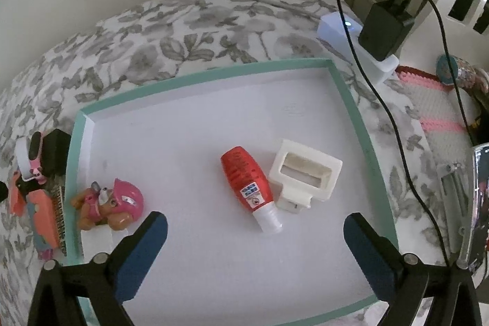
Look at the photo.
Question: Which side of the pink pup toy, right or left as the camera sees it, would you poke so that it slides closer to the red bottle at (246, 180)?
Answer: Left.

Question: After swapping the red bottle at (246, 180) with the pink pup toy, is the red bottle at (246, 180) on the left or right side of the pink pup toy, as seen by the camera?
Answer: Left.

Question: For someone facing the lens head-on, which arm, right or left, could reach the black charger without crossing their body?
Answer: Left.

